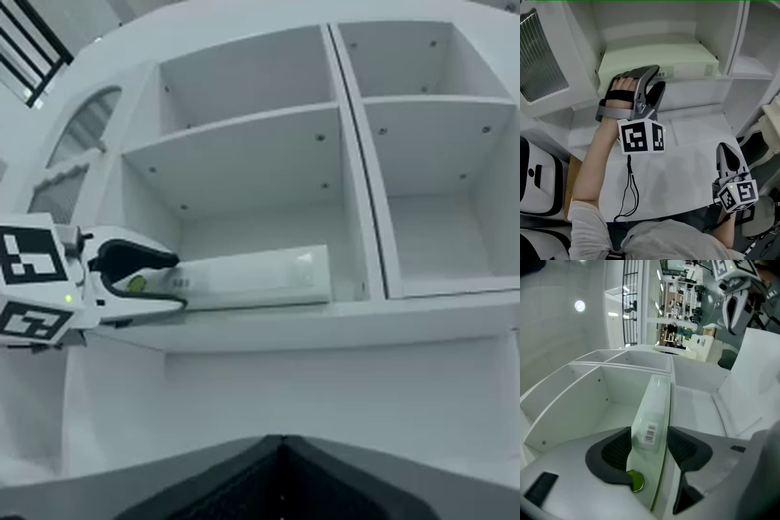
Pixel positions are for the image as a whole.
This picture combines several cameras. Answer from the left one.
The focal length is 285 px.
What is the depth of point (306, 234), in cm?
58.3
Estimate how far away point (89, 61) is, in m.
1.417
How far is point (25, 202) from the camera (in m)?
0.475
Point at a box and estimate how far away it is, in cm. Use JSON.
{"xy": [262, 272], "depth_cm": 30.0}
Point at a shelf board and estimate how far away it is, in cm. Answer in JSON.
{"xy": [470, 308], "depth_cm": 26.5}
